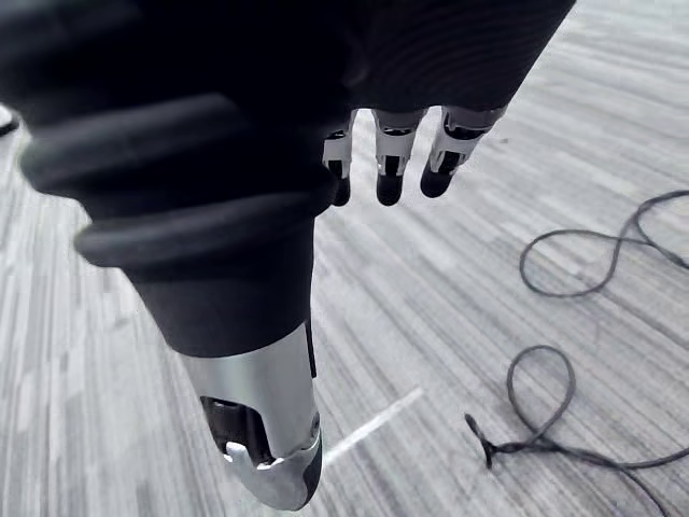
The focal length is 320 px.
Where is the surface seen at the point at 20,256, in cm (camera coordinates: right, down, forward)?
(-103.2, -4.5, 106.3)

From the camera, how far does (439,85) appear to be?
0.077 meters

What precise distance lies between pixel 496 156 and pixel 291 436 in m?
0.809

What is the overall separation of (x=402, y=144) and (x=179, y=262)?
5.21 inches

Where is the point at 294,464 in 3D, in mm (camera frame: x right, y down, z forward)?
(-10, 45, 76)

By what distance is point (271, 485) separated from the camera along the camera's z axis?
7.8cm

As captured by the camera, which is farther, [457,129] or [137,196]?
[457,129]

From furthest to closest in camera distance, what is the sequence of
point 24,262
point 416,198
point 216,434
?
point 24,262 > point 416,198 > point 216,434

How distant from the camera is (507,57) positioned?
0.241 ft

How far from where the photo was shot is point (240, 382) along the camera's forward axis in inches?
2.56

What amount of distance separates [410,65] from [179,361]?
0.657 m

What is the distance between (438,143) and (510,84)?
6.8cm

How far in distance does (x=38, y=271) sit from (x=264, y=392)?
4.147ft

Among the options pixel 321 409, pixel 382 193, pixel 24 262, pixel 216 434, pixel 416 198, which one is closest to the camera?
pixel 216 434

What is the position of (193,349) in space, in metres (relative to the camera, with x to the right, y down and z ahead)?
(-0.027, 0.015, 0.062)

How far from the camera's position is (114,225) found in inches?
1.95

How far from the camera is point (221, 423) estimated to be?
0.071 metres

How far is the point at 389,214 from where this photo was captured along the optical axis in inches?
27.90

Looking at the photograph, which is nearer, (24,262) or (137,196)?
(137,196)

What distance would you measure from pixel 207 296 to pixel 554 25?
94 mm

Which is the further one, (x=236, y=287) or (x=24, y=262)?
(x=24, y=262)

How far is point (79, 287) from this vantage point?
866 millimetres

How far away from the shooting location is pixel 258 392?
0.219 feet
